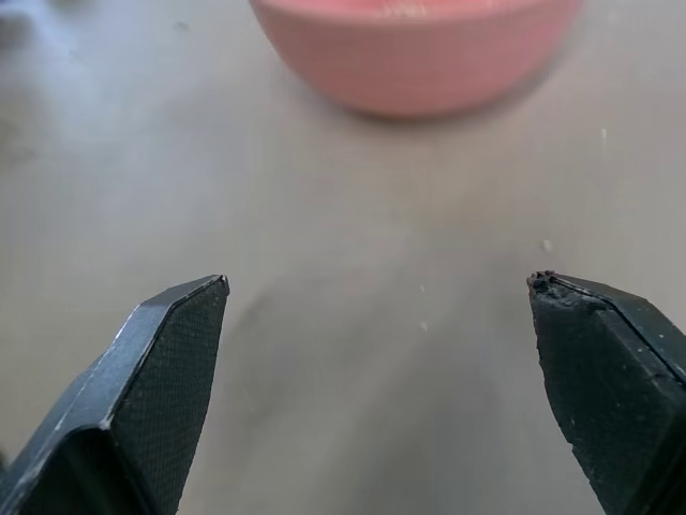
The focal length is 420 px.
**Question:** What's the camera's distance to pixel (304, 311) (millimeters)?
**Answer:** roughly 125 mm

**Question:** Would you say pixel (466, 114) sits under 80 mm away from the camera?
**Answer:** no

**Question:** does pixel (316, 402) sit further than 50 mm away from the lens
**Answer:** yes

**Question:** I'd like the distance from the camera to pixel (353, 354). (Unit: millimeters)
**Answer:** roughly 115 mm

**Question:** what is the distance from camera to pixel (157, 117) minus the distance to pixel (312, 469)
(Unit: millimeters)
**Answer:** roughly 103 mm

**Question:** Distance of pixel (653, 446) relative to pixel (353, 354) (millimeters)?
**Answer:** roughly 69 mm

